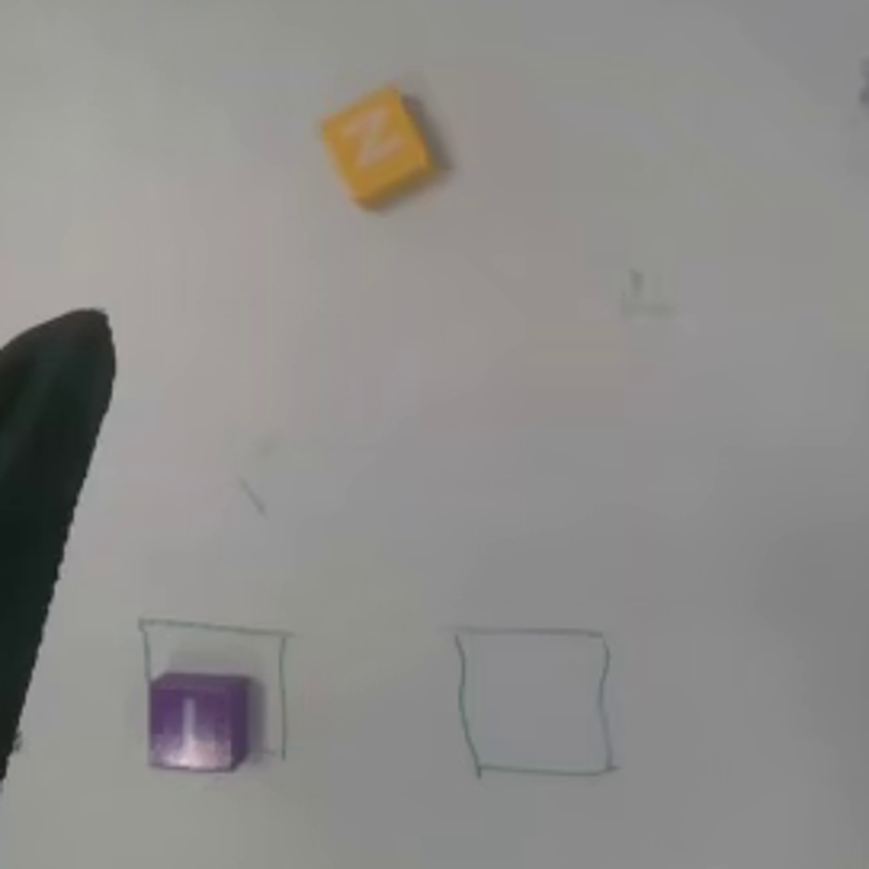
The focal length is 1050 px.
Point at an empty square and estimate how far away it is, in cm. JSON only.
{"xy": [537, 703], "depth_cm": 34.5}
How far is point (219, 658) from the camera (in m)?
0.361
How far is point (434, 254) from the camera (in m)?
0.350
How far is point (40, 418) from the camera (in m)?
0.103
